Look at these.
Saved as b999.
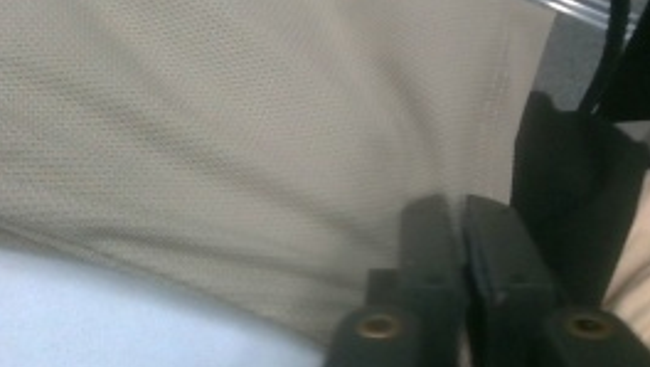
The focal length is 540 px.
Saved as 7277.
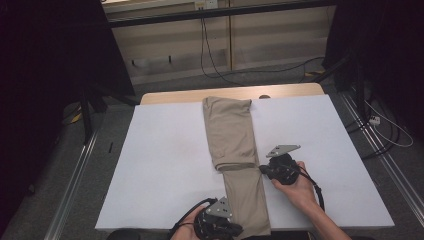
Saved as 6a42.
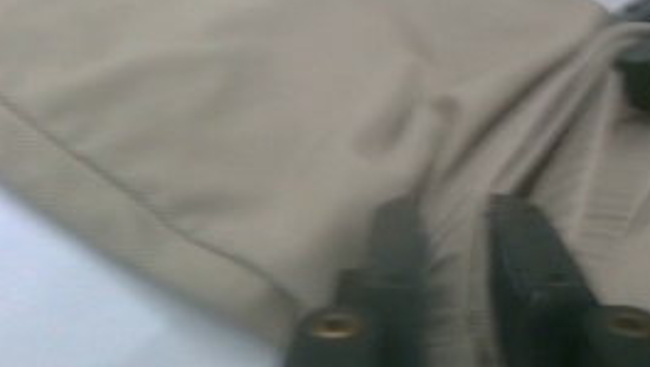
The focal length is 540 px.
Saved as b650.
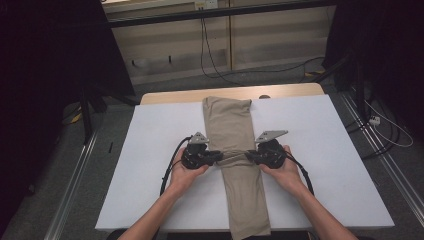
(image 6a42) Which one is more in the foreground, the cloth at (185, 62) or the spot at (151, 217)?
spot at (151, 217)
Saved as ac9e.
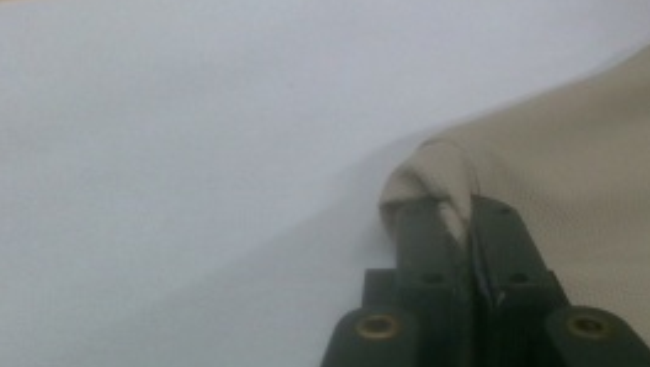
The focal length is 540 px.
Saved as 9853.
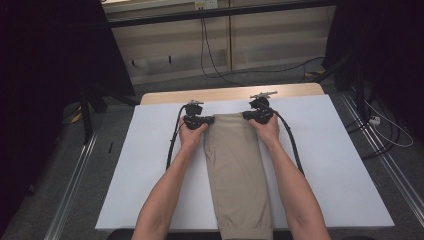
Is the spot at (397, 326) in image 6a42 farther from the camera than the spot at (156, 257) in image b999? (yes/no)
No.
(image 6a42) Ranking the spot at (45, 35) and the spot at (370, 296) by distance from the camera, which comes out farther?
spot at (45, 35)
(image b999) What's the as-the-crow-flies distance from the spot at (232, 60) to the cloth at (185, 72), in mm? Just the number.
11
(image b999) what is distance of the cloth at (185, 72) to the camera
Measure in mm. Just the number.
131
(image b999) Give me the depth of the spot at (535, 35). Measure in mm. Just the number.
165
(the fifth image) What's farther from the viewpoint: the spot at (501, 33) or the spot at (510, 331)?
spot at (501, 33)
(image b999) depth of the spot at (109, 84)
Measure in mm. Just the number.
125
